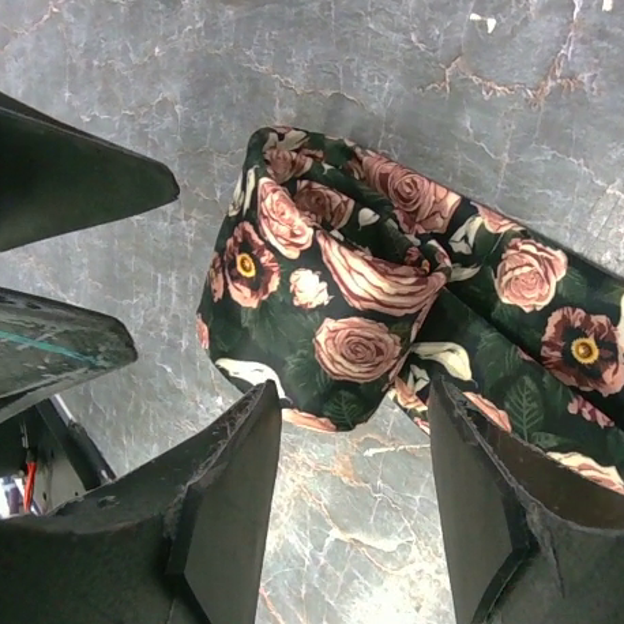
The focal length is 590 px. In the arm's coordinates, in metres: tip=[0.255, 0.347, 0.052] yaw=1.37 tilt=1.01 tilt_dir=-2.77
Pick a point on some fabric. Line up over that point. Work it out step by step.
Fabric: pixel (384, 286)
Spot straight below the gripper: (380, 388)
Error right in the image: about 0.009 m
Error up in the image: about 0.027 m
Image right, in the arm's axes = (cos(yaw), sin(yaw)) = (cos(1.37), sin(1.37)) = (0.199, 0.980)
Image up, in the arm's axes = (-sin(yaw), cos(yaw)) = (-0.980, 0.199)
Move = error right * image right + error up * image up = 0.009 * (0.199, 0.980) + 0.027 * (-0.980, 0.199) = (-0.025, 0.014) m
Target = tip + move = (0.255, 0.347) + (-0.025, 0.014) = (0.230, 0.361) m
Distance to move = sqrt((-0.025)^2 + 0.014^2) = 0.029 m
Lined up before the move (within 0.02 m)? 0.029 >= 0.02, so no
